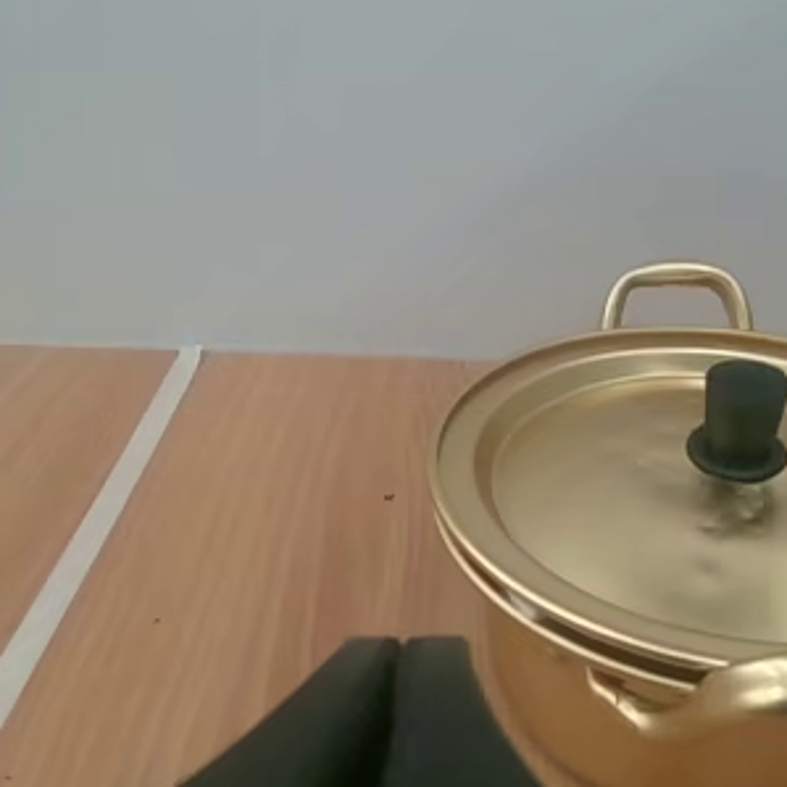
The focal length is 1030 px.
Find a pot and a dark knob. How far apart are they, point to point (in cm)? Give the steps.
Pot: at (748, 548), depth ≈ 25.6 cm
Dark knob: at (735, 443), depth ≈ 27.4 cm
Gap in the image plane ≈ 2.6 cm
Depth gap = 27.4 − 25.6 = 1.8 cm
Straight-line distance = √(gap in the image plane² + depth gap²) = √(2.6² + 1.8²) = 3.2 cm
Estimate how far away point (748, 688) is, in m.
0.20
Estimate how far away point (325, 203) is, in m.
0.46
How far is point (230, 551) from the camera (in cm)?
36.3
